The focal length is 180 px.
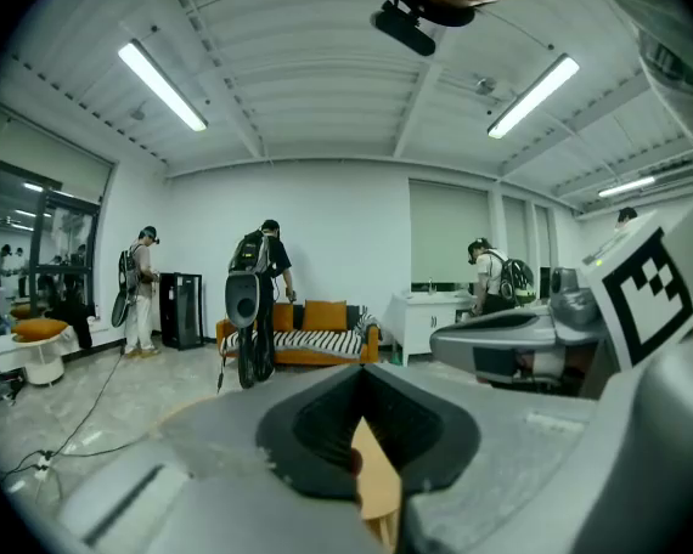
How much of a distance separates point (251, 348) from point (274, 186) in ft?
6.874

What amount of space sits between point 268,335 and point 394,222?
6.768ft

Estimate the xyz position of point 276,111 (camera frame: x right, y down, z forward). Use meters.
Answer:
(-0.827, -1.881, 1.591)

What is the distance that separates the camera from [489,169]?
2190 mm

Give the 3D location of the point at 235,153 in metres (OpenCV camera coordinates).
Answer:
(-1.703, -1.839, 2.226)

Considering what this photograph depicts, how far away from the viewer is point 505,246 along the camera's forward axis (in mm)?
2371

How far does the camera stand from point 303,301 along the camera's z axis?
2.387 metres

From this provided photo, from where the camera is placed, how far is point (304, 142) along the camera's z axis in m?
2.179

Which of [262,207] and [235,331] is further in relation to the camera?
[262,207]

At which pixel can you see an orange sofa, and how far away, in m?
[315, 329], 2.106 m

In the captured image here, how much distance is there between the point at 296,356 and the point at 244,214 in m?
2.009

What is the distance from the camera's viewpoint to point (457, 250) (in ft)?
8.257

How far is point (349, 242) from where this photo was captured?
238.5cm

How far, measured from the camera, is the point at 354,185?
2.362 meters

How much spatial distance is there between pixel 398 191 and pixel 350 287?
4.946 feet

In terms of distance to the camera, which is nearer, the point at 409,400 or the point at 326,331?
the point at 409,400

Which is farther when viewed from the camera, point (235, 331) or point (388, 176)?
point (388, 176)

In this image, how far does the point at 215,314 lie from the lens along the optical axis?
237.4cm
